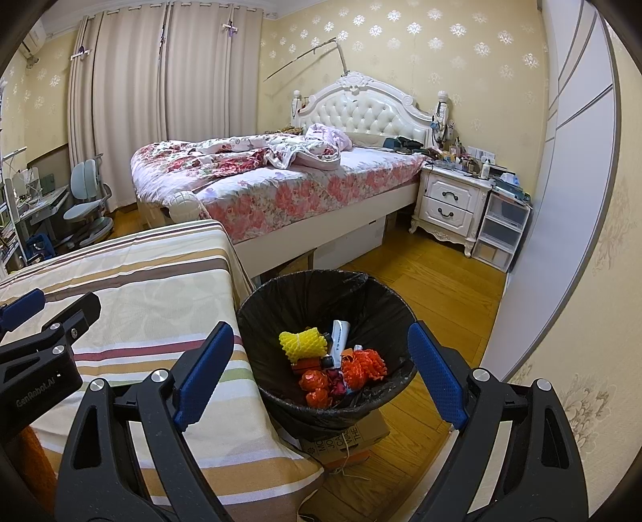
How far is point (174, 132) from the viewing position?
7.172 feet

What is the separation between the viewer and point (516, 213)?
1.262 meters

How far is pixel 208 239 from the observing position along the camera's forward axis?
391 millimetres

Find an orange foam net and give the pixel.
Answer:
(364, 363)

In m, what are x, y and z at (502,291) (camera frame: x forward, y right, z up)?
(1.246, 1.138, -0.202)

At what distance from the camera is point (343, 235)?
1.314 metres

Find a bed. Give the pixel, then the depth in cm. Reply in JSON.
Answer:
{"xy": [281, 181], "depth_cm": 83.9}

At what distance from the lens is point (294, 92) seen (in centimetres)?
254.8

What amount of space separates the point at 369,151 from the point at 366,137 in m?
0.357

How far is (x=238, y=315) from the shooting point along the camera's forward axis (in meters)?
0.335

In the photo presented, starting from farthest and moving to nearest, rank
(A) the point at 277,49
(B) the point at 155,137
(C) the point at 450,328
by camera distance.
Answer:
(A) the point at 277,49, (B) the point at 155,137, (C) the point at 450,328

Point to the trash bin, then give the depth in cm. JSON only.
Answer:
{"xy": [281, 317], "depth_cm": 42.0}

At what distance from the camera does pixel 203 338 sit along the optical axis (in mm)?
218

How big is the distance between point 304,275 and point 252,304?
108 mm

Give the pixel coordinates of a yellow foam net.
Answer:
(303, 343)

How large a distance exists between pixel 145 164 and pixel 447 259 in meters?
2.089

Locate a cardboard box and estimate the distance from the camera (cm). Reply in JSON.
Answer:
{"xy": [348, 435], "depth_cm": 40.5}

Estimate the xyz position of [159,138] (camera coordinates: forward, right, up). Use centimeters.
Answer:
(208.5, -181.8, 135.2)

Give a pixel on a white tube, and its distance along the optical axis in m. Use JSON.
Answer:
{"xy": [338, 335], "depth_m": 0.427}

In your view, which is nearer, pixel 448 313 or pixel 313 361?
pixel 313 361

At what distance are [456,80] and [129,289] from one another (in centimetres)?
235.6

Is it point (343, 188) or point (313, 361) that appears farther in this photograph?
point (343, 188)

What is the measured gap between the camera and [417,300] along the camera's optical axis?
1205 mm
